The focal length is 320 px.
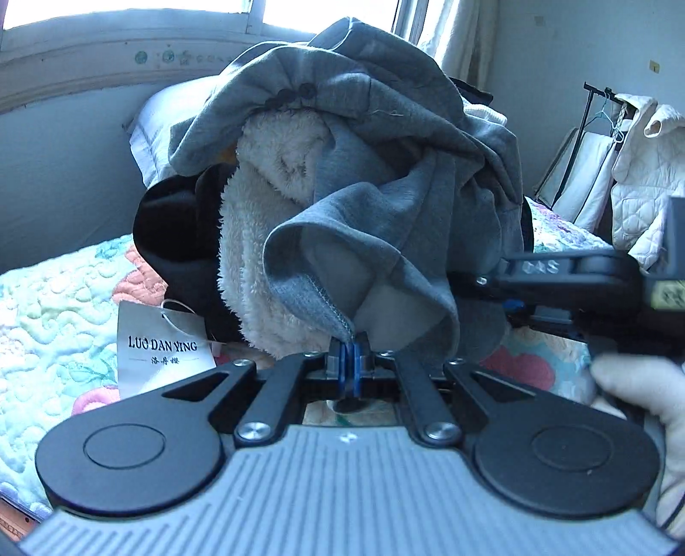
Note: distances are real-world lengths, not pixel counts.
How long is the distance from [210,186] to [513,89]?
1567mm

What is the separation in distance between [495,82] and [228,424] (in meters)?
1.738

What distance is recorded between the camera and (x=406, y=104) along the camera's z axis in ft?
0.691

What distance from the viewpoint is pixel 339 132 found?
20.4 cm

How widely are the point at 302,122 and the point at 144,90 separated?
1.991 ft

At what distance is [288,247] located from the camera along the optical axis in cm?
15.5

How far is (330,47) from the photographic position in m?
0.213

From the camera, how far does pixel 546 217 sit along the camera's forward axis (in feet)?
2.535

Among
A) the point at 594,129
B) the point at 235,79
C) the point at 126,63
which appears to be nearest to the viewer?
the point at 235,79

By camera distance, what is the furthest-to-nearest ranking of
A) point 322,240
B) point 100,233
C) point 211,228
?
point 100,233 > point 211,228 > point 322,240

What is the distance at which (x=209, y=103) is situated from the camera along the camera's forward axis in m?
0.195

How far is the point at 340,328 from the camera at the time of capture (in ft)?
0.443

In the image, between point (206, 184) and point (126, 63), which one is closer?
point (206, 184)

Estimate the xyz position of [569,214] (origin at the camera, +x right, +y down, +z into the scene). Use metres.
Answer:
(0.873, -0.200, 1.021)

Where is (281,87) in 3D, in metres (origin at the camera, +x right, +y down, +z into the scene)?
(-0.047, -0.127, 0.198)

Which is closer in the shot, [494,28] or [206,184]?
[206,184]

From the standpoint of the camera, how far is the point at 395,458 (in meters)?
0.054

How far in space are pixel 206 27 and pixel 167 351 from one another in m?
0.750

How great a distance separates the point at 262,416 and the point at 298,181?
0.176m

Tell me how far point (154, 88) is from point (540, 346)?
2.835 feet

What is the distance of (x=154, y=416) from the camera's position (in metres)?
0.060

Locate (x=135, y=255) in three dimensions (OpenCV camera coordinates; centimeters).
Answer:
(-25.1, -1.2, 32.2)

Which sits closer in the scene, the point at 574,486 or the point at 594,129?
the point at 574,486
